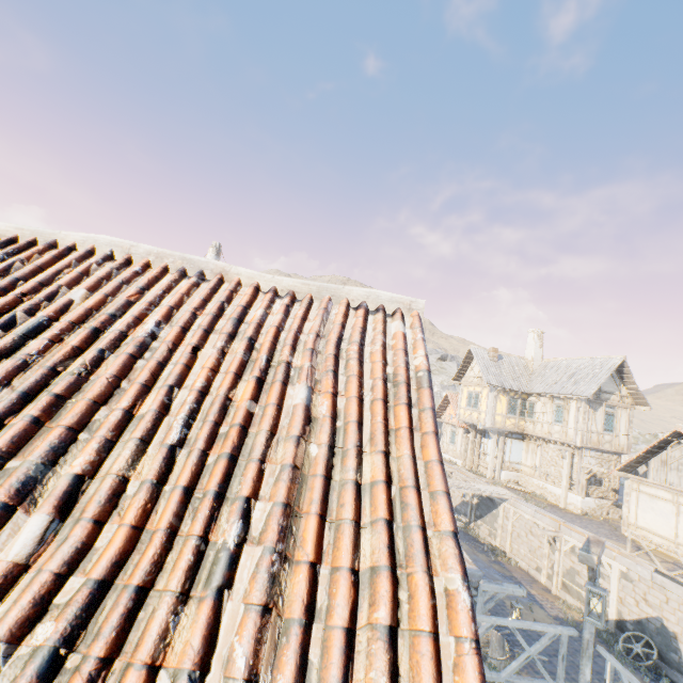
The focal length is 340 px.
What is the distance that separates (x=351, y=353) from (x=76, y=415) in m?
1.87

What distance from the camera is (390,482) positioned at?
6.61 feet

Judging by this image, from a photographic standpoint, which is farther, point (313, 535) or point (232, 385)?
point (232, 385)

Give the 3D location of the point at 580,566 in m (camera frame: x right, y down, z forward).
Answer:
(11.48, 10.81, 16.44)

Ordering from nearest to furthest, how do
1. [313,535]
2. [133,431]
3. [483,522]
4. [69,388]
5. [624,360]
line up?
[313,535]
[133,431]
[69,388]
[624,360]
[483,522]

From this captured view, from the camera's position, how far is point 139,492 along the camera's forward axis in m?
1.71

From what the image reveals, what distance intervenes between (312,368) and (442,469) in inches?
45.4

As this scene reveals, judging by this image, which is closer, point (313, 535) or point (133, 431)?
point (313, 535)

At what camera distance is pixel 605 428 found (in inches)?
854

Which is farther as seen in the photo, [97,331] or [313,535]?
[97,331]

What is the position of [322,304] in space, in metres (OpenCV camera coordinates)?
(-0.18, -0.36, 3.38)

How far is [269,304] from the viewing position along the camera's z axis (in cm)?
325

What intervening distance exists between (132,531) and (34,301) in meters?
2.18

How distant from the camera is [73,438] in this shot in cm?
191

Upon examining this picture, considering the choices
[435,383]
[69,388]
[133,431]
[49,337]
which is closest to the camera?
[133,431]

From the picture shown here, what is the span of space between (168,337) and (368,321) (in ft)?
5.79

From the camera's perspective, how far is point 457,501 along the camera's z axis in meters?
26.5

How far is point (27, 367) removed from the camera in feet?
7.30

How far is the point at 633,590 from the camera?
14133 mm

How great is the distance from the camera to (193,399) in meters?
2.20

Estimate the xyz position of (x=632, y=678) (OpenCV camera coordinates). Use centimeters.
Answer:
(481, 557, 565)

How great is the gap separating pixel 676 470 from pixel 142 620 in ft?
76.0

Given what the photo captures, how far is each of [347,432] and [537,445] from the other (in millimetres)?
27551
